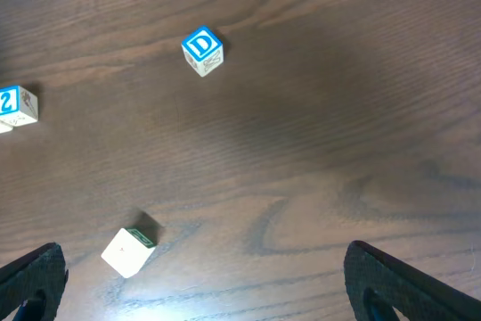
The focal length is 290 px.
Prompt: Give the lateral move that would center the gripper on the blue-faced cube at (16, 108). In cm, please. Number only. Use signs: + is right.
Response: -18.4

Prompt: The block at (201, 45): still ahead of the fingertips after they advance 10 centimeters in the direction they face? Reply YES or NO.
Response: YES.

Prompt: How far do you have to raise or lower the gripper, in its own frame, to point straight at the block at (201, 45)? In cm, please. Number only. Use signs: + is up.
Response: 5.5

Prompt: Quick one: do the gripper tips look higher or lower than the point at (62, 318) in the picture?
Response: Higher.

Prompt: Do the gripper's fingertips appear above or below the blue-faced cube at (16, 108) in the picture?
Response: Below.

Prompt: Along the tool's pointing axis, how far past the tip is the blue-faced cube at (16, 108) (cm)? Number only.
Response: 20.6

